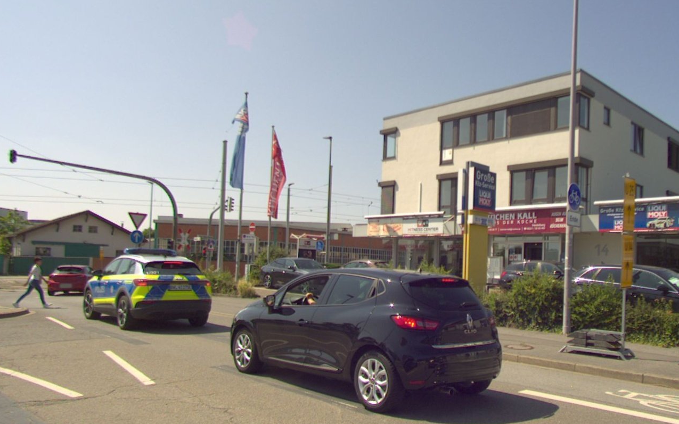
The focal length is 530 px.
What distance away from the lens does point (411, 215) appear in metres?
33.3

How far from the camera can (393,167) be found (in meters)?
35.0

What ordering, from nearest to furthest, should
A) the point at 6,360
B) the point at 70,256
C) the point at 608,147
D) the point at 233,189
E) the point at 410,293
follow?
the point at 410,293 < the point at 6,360 < the point at 233,189 < the point at 608,147 < the point at 70,256

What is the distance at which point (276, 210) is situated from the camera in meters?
27.1

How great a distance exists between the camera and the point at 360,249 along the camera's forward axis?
6454 centimetres

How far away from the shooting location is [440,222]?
28280mm

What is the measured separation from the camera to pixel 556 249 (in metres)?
24.2

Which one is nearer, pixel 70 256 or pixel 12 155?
pixel 12 155

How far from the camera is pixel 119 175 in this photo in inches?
1200

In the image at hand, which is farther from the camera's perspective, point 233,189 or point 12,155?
point 12,155

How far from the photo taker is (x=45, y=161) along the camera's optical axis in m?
28.6

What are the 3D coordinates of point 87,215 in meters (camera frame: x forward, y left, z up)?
(66.63, 29.88, -0.54)

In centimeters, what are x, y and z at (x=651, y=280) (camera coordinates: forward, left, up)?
(1234, -765, -161)

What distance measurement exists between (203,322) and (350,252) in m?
51.7

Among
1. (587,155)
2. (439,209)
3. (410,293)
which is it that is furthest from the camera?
(439,209)

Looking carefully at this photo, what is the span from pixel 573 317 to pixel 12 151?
27191mm

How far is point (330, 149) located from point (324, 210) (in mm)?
5740

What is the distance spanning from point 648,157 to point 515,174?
29.9 ft

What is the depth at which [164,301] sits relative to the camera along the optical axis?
11.4 metres

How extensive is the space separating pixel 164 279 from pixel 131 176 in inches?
822

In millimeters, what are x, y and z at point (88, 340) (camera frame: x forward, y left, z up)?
(10123, 4602, -2323)

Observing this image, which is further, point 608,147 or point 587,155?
point 608,147

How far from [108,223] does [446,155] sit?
50138 mm
